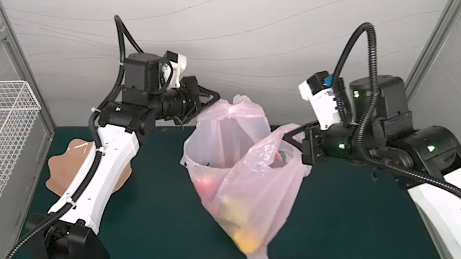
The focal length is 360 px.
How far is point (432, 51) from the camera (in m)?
1.030
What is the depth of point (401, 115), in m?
0.489
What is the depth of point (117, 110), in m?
0.613
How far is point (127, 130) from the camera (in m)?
0.588
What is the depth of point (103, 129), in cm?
58.8
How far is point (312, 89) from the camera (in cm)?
59.6
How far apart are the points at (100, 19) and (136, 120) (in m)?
0.521
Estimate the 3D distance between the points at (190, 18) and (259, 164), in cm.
48.3
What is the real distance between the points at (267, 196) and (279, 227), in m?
0.129
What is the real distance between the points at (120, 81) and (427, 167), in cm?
50.1
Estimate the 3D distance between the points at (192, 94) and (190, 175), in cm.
21.1
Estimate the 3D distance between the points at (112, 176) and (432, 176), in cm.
43.8
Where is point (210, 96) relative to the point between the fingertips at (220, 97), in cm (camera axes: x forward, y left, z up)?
-1.0, 2.1, 0.1
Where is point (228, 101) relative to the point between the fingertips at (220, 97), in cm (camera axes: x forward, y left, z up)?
-3.0, -1.8, -1.3
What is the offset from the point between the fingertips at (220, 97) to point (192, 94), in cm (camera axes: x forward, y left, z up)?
-8.3, 5.7, -0.9
